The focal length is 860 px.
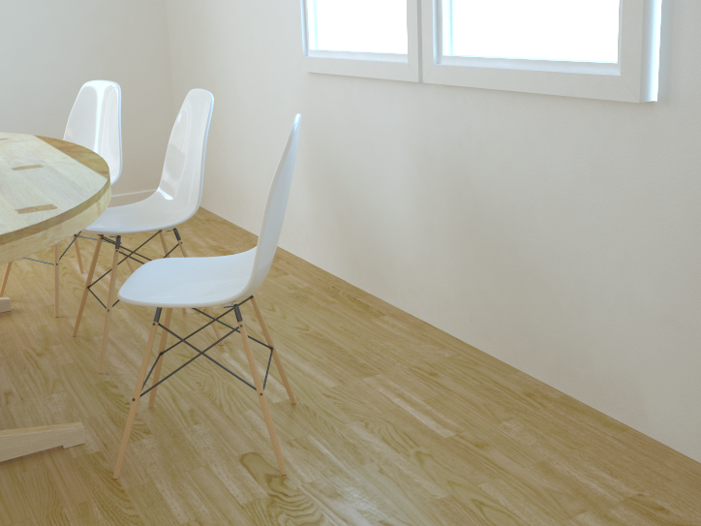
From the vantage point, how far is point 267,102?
4.13 m

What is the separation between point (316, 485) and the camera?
7.19 ft

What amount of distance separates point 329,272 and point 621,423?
170 cm

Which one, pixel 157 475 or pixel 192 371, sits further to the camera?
pixel 192 371

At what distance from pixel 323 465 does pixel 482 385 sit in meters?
0.66

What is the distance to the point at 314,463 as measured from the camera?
229 centimetres

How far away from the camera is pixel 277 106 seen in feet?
13.2

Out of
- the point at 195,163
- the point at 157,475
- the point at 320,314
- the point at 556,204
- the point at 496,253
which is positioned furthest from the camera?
the point at 320,314

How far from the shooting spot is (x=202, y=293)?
7.40ft

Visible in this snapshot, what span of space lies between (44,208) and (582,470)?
1.49 meters

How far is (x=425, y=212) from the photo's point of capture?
3.11 metres

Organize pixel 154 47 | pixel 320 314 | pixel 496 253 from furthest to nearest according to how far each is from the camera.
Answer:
1. pixel 154 47
2. pixel 320 314
3. pixel 496 253

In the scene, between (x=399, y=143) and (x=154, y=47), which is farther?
(x=154, y=47)

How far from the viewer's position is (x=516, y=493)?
2133 mm

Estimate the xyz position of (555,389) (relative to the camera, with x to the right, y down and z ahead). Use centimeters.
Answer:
(62, 38, 267)

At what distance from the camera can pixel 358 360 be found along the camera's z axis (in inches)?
115

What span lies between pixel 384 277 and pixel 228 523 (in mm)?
1570

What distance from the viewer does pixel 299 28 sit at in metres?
3.60

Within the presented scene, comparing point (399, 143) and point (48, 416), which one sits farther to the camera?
point (399, 143)

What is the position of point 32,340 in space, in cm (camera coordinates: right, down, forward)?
(-120, 29, 320)

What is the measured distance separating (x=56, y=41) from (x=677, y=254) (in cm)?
395

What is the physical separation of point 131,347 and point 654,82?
77.8 inches

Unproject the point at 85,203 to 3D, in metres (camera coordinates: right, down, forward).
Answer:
(-0.66, -0.15, 2.12)
